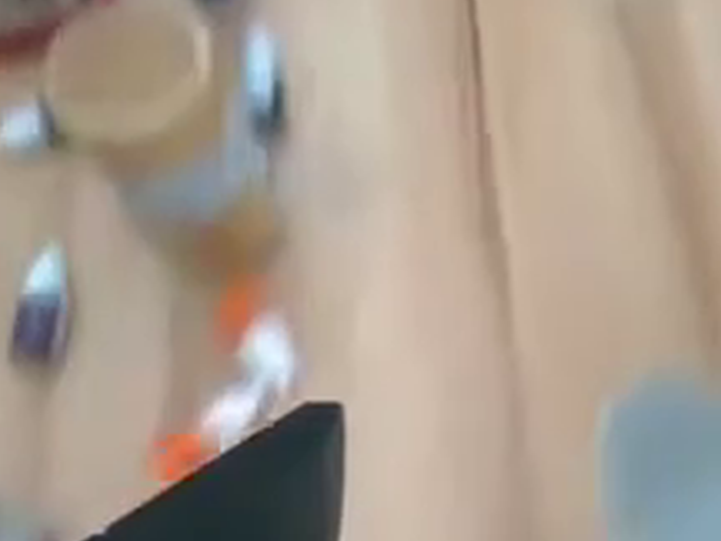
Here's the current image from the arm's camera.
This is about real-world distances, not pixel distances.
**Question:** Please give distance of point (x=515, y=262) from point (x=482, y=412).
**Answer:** 6.5 cm

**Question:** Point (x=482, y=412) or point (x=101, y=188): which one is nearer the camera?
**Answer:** point (x=482, y=412)

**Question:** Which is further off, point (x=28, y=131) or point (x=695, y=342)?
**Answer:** point (x=28, y=131)

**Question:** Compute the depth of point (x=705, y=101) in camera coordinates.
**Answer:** 45.1 cm

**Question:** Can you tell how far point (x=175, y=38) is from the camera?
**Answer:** 37.8 cm

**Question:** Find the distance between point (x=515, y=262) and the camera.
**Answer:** 43.4 cm

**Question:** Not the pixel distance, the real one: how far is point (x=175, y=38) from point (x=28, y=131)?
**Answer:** 15.2 cm

